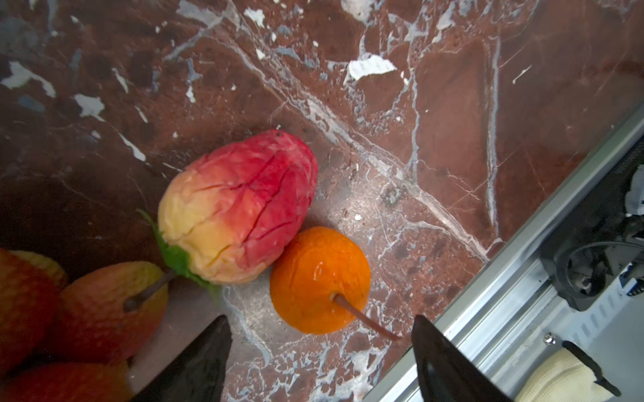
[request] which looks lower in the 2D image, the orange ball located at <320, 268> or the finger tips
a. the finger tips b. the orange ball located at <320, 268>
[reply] a
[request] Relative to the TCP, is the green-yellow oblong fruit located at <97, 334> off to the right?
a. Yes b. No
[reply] b
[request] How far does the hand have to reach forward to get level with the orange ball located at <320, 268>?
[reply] 1.3 centimeters
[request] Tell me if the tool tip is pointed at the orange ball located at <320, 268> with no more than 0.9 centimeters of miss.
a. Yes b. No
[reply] b
